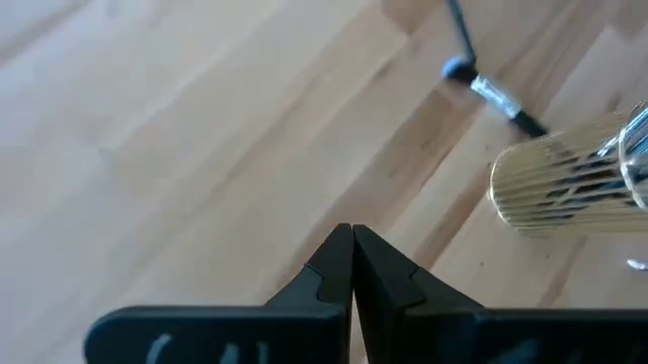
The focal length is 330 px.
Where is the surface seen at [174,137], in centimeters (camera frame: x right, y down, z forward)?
(-10.4, -3.3, 22.6)

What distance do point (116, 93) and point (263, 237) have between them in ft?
0.462

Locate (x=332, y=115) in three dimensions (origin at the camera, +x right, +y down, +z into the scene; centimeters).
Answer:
(0.5, -5.3, 25.1)

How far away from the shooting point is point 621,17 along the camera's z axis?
1.073ft

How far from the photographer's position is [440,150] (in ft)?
0.866

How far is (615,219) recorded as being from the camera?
197 mm

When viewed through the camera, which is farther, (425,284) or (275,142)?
(275,142)

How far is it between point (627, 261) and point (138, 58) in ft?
1.401

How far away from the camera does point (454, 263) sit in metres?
0.251

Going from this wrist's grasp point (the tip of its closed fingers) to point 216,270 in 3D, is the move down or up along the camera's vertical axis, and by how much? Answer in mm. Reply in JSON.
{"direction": "down", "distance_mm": 38}

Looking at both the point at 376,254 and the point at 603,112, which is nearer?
the point at 376,254

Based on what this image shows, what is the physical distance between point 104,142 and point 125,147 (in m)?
0.013

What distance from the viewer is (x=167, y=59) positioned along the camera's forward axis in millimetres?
233

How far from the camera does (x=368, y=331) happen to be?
8.4cm

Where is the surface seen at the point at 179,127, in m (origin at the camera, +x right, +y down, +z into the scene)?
(-0.102, -0.040, 0.227)

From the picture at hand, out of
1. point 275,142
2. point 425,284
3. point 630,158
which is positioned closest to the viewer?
point 425,284

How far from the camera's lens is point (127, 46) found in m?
0.229

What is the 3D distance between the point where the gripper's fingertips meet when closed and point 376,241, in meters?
0.018

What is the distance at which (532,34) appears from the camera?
30.1 cm

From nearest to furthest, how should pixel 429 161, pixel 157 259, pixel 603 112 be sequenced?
pixel 157 259
pixel 429 161
pixel 603 112

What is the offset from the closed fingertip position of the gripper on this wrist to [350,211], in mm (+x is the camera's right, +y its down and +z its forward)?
(8, 1, 132)

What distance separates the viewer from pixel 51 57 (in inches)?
8.59

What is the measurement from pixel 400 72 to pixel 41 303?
293 millimetres

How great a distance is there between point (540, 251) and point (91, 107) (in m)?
0.353

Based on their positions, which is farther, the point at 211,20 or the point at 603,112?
the point at 603,112

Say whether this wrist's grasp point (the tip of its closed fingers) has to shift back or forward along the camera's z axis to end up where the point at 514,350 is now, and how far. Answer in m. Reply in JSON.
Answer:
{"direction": "back", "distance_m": 0.073}

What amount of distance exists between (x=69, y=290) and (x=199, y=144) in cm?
12.0
